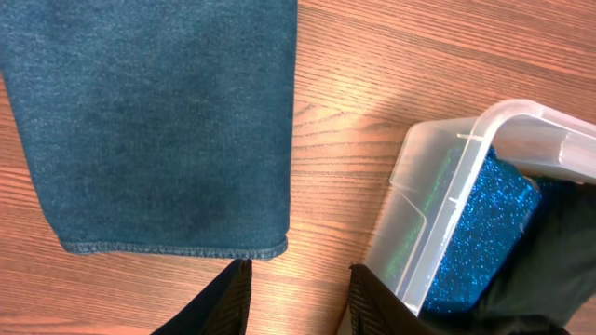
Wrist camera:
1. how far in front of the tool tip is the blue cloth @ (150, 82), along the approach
Close to 17.2 cm.
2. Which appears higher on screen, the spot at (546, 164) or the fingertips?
The spot at (546, 164) is higher in the picture.
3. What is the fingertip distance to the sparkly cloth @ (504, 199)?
26.7 cm away.
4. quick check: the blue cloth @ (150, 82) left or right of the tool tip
Confirmed: left.
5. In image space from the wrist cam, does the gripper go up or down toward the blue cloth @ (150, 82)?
Go up.
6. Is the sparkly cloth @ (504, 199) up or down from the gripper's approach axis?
You'd move down.
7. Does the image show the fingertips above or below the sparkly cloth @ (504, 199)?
In the image, the fingertips are below the sparkly cloth @ (504, 199).
